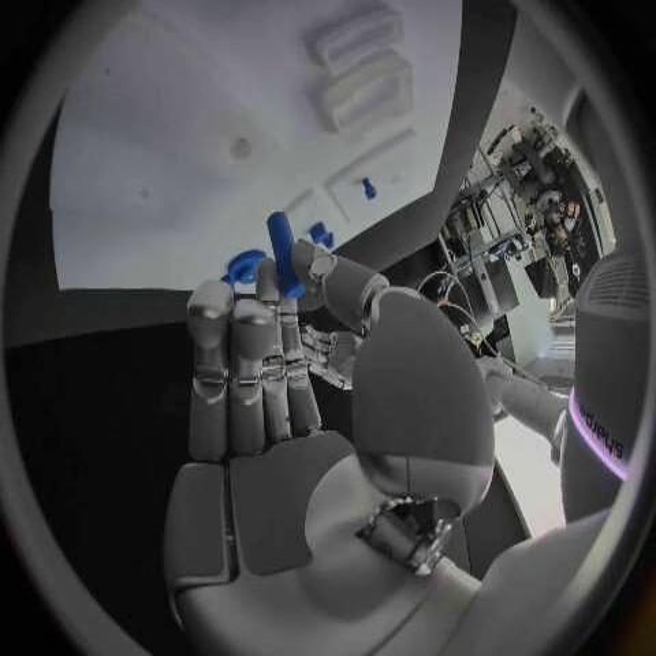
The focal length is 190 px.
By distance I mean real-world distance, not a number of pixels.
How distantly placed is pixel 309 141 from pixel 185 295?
26.9 cm

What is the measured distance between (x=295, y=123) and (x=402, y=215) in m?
0.297

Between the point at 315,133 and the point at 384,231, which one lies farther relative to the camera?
the point at 384,231

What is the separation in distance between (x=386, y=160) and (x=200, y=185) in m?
0.194

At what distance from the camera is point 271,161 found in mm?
132

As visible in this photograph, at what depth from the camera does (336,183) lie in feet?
0.614

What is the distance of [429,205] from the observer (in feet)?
1.081

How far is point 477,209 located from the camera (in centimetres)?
92.1

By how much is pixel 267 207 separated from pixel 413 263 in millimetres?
1321

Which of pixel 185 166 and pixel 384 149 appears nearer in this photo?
pixel 185 166

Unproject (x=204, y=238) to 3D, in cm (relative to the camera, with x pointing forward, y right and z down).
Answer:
(17.1, -13.3, -7.9)

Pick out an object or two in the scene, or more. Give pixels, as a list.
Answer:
- peg (279, 250)

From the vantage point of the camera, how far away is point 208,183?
11.9cm

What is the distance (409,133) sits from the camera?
0.143 meters

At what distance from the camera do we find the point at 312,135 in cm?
12.4

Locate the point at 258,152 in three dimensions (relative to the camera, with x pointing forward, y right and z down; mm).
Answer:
(119, -52, -114)

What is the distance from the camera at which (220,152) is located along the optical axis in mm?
102
